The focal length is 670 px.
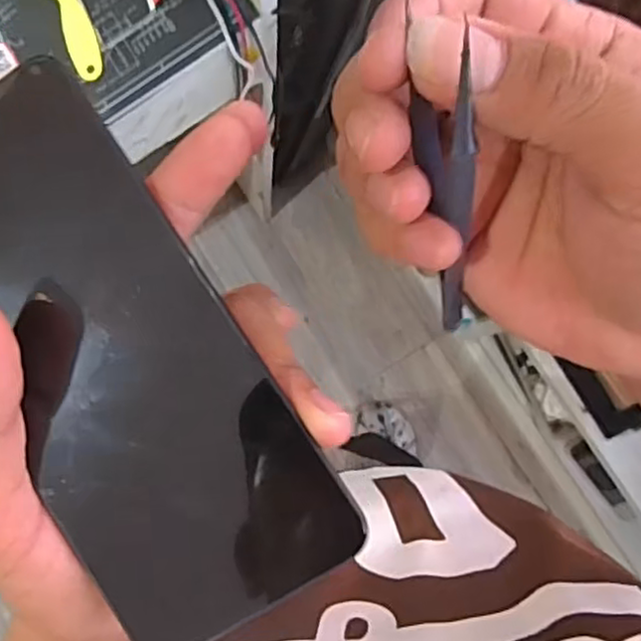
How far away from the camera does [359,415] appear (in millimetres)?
1360

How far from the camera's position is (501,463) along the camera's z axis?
1395 millimetres

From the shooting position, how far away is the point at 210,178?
0.578 feet

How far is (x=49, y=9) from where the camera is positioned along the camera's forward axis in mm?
604

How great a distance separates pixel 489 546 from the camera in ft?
1.036

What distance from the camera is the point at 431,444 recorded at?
140.6cm

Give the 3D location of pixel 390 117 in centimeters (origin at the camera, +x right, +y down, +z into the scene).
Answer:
(1.4, -4.8, 16.8)

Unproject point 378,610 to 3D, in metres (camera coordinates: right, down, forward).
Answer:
(0.019, 0.114, 0.266)

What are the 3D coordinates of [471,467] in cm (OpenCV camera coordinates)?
(28.0, 29.7, 140.5)

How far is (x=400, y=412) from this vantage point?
138.7 cm

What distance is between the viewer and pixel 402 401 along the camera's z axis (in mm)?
1397

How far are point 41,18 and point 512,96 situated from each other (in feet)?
1.935

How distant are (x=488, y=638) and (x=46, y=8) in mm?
633

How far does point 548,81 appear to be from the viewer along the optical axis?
6.30 inches

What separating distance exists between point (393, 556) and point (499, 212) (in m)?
0.168
